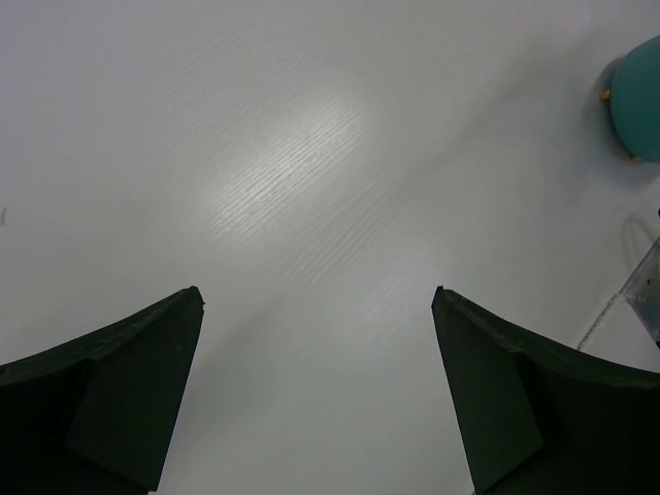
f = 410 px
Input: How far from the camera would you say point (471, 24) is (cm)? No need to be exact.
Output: 42 cm.
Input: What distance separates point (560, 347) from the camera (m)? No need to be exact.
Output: 0.09 m.
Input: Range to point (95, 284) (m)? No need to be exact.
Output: 0.29 m.
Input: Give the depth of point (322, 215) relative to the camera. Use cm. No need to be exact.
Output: 36 cm.
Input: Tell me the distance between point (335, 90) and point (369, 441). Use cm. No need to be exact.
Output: 32 cm.
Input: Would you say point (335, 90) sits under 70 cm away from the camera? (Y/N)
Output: Y.
